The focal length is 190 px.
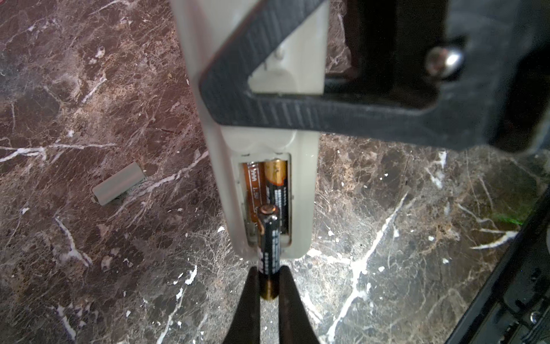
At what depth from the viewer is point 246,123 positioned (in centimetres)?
6.2

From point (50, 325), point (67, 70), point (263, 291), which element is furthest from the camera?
point (67, 70)

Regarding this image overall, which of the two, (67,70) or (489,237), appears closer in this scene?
(489,237)

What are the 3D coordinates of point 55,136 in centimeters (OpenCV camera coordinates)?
(-27.8, -3.6, 25.0)

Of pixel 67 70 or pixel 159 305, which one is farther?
pixel 67 70

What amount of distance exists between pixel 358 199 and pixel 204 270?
0.197 m

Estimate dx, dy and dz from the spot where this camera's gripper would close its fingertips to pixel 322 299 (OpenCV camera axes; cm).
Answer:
(6.1, 8.9, 12.2)

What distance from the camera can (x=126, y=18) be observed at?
273 millimetres

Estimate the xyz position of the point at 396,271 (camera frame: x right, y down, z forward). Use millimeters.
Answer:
(145, 111, 219)

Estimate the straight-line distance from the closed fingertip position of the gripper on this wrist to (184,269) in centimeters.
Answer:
17.3

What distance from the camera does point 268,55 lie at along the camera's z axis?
0.052 m

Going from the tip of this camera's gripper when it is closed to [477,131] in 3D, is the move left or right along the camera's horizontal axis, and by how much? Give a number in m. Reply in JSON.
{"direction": "right", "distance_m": 0.055}

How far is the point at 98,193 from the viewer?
227 millimetres

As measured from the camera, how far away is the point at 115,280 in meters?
0.223

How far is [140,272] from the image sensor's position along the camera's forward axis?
22.4cm

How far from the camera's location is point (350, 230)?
8.91 inches

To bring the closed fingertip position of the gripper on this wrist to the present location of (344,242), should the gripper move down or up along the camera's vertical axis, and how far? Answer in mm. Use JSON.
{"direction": "down", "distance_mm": 32}

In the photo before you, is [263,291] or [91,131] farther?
[91,131]

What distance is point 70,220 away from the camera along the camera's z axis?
0.768 ft

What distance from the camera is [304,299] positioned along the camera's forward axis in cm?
21.6

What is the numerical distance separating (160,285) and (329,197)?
21.8 centimetres

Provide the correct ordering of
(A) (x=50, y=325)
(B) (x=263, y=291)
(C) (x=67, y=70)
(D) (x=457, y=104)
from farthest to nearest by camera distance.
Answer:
(C) (x=67, y=70), (A) (x=50, y=325), (B) (x=263, y=291), (D) (x=457, y=104)

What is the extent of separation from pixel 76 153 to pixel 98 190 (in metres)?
0.065

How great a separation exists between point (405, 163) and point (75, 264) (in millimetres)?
410

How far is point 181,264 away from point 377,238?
23.0cm

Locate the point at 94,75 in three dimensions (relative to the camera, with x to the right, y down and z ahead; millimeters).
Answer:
(-237, -114, 261)

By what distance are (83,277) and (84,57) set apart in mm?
268
